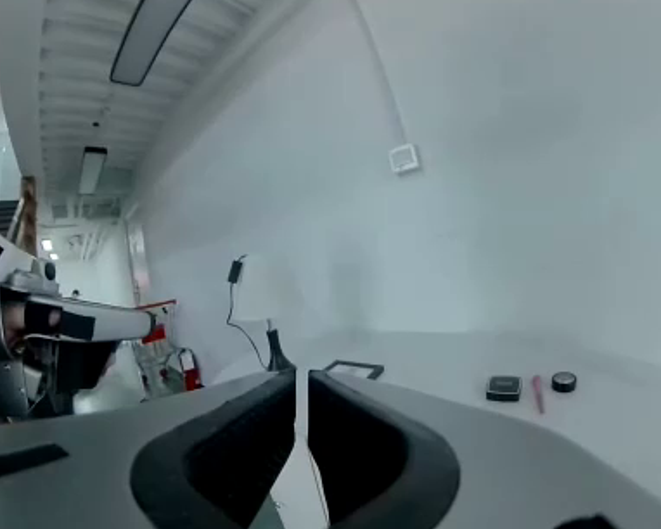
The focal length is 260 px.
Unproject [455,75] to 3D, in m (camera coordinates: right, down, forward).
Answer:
(0.395, -0.567, 0.648)

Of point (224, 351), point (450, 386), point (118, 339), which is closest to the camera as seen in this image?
point (118, 339)

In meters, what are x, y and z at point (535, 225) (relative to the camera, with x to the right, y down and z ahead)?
(0.555, -0.097, 0.611)

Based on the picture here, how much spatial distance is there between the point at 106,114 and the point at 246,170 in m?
1.64

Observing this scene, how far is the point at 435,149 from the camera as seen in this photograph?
0.74m

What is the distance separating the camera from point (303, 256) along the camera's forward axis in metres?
1.12

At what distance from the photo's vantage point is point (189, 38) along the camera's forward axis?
45.07 inches

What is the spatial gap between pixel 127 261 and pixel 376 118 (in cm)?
405.7

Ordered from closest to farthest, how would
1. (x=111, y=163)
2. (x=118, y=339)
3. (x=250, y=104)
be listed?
(x=118, y=339)
(x=250, y=104)
(x=111, y=163)

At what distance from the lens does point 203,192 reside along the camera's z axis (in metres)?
1.58

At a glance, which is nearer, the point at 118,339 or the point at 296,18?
the point at 118,339

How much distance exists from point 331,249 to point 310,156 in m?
0.40

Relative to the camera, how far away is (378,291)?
0.94m

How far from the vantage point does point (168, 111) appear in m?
1.80

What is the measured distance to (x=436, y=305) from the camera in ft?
2.67

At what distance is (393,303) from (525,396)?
52.7 centimetres

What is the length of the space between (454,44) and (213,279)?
173.3 centimetres

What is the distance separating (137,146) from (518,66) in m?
3.13

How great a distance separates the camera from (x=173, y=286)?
212.8 cm

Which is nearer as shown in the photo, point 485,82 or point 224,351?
point 485,82

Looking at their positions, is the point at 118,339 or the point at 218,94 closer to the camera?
the point at 118,339

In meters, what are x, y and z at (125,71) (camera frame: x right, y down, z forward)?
(-1.050, -1.000, 0.907)

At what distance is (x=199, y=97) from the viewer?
4.891 feet
